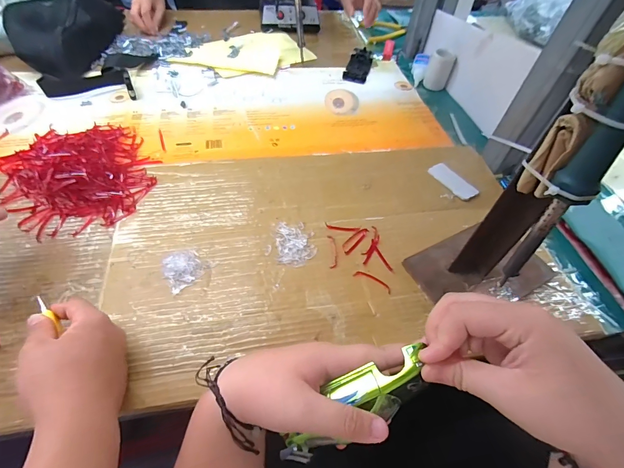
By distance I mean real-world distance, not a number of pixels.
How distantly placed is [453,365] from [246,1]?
1207 millimetres

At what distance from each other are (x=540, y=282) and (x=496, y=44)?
383 mm

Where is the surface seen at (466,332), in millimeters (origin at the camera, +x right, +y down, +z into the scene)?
(99, 63, 208)

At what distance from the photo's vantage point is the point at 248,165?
18.50 inches

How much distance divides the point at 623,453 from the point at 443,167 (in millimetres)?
392

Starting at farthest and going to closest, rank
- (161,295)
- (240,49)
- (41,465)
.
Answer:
(240,49), (161,295), (41,465)

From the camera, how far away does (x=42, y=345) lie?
0.242 metres

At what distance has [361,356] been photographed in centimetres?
24.7

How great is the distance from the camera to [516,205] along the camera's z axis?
282 millimetres

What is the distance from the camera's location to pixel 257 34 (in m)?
0.738

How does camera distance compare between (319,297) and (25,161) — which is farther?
(25,161)

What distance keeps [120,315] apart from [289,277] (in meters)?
0.176

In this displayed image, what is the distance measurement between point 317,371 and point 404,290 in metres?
0.168

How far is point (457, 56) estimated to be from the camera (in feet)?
1.971

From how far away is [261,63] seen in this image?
64.7 cm

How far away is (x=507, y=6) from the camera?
2.969ft

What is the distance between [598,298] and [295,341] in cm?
35.3

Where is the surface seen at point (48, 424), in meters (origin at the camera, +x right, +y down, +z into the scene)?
(-0.166, 0.120, 0.204)

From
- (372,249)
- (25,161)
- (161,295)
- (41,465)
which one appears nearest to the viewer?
(41,465)

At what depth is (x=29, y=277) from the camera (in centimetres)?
35.1

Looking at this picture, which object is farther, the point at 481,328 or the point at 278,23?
the point at 278,23

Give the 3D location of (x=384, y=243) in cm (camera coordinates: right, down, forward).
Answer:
(9.1, 1.2, 40.5)

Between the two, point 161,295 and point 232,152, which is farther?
point 232,152
